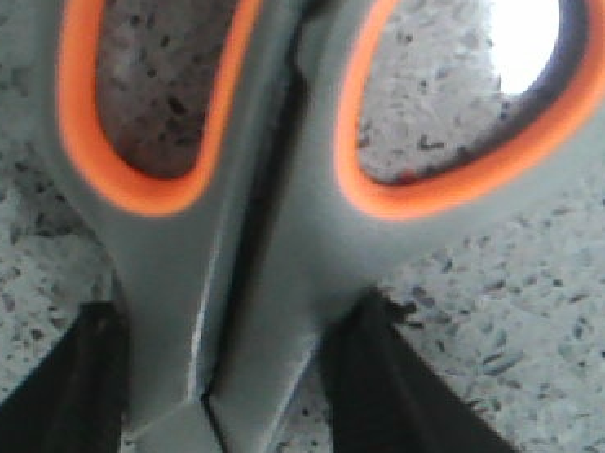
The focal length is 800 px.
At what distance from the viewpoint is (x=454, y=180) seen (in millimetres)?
111

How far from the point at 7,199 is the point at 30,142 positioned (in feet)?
0.034

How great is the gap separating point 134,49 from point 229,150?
0.074ft

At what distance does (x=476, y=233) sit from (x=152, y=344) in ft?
0.167

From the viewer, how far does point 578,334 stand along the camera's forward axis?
0.126 metres

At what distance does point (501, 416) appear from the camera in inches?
5.17

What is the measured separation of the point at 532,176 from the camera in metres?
0.109

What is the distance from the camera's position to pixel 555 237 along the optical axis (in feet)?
0.398

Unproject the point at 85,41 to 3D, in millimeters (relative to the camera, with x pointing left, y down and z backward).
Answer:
(30, -25, -107)

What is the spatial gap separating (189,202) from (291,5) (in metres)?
0.030

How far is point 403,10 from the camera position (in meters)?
0.111

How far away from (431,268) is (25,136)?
6.5 centimetres

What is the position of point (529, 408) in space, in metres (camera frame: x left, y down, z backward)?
(-0.034, 0.027, -0.130)

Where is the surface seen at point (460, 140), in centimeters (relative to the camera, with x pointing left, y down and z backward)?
(-2.3, -1.2, -11.7)

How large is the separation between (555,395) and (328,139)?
0.055 metres

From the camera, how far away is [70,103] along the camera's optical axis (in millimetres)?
109

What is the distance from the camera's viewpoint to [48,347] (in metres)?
0.133

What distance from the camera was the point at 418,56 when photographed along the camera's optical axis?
0.114 metres
